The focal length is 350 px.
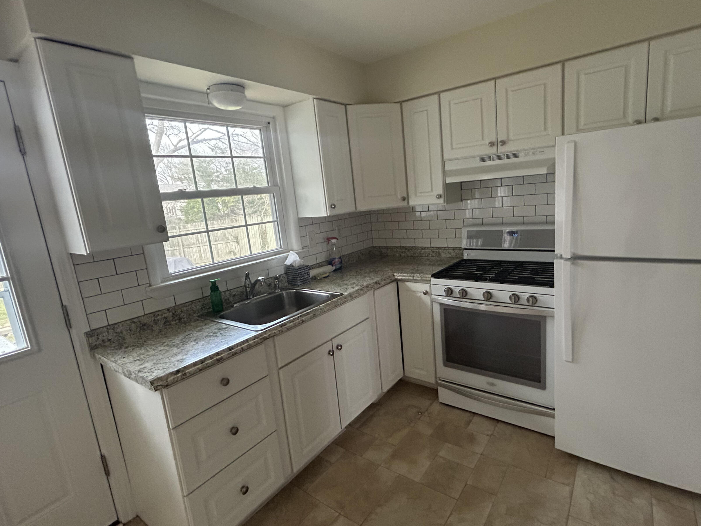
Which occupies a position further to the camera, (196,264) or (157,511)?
(196,264)

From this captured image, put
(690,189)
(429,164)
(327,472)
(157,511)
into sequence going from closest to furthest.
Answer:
1. (690,189)
2. (157,511)
3. (327,472)
4. (429,164)

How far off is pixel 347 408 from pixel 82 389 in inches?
51.0

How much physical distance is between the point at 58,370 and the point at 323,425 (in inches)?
48.5

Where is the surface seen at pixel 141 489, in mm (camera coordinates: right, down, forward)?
(-937, 1028, 1711)

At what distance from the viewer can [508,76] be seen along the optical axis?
1992 mm

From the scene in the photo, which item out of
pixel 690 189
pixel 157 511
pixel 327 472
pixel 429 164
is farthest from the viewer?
pixel 429 164

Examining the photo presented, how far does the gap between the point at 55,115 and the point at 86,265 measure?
62cm

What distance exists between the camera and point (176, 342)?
164 centimetres

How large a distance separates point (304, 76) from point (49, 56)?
1227 millimetres

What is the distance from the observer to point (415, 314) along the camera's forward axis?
245 cm

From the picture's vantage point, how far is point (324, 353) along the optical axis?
1.97m

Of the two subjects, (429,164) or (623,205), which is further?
(429,164)

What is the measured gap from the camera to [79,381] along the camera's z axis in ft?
5.44

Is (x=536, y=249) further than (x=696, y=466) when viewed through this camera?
Yes

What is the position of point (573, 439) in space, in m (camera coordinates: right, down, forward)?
(1.16, 0.91, 1.72)

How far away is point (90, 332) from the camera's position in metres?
1.66

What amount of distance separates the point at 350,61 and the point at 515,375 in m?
2.38

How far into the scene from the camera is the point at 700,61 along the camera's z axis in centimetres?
144

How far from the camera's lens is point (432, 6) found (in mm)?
1813

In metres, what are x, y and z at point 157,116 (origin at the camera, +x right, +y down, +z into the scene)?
(-0.99, -0.77, 1.92)

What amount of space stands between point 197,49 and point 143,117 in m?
0.43

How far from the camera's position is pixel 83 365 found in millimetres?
1653
